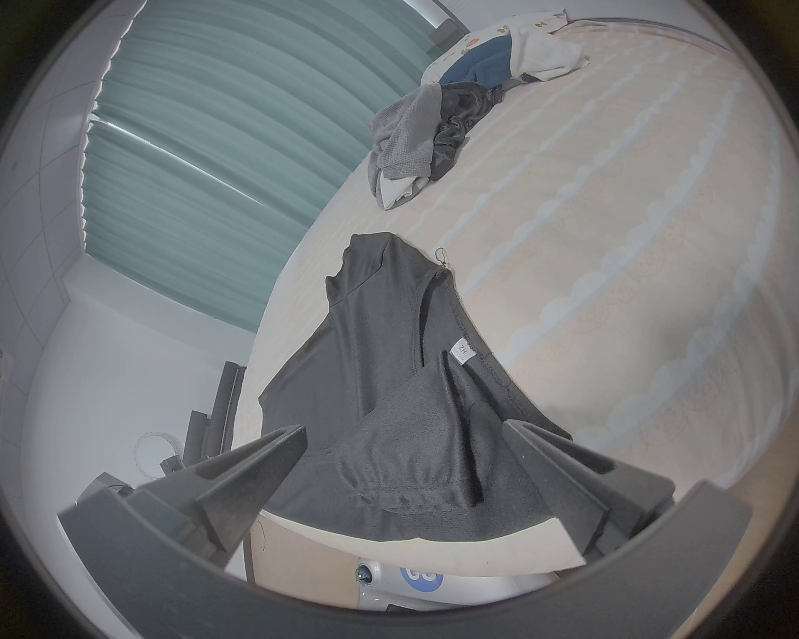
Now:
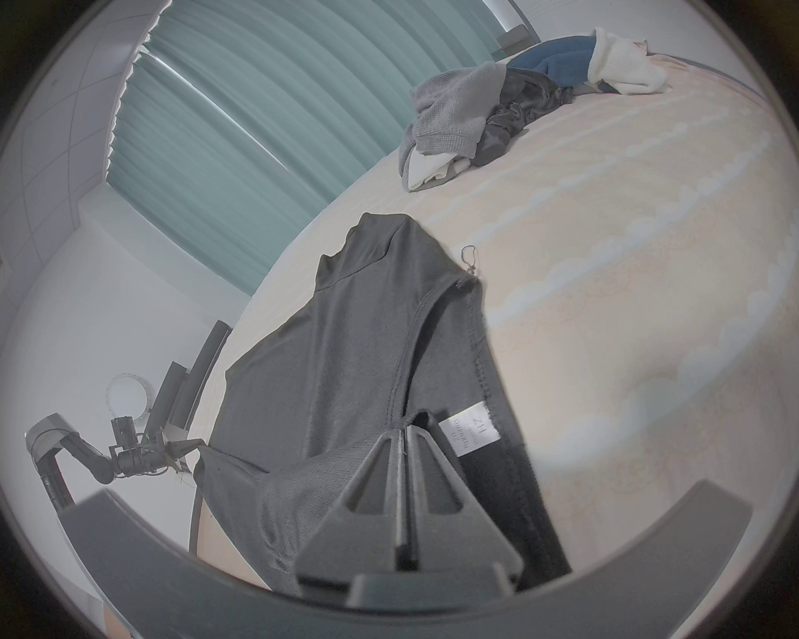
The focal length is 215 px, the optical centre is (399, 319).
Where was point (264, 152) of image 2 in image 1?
[234, 192]
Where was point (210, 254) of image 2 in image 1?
[204, 300]
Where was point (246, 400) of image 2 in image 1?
[291, 410]
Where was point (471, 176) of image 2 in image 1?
[431, 190]
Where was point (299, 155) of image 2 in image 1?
[269, 188]
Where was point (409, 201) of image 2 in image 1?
[387, 218]
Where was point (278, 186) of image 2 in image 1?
[256, 221]
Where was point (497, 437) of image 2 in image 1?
[475, 353]
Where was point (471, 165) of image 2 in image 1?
[429, 180]
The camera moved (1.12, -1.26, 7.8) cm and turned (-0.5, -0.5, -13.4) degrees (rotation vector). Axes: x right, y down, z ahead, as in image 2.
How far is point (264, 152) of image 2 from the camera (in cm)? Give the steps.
In image 1: (234, 192)
Lens distortion: too large to triangulate
Estimated depth ≈ 116.0 cm
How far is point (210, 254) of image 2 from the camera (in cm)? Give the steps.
In image 1: (204, 300)
Lens distortion: too large to triangulate
Estimated depth ≈ 180.0 cm
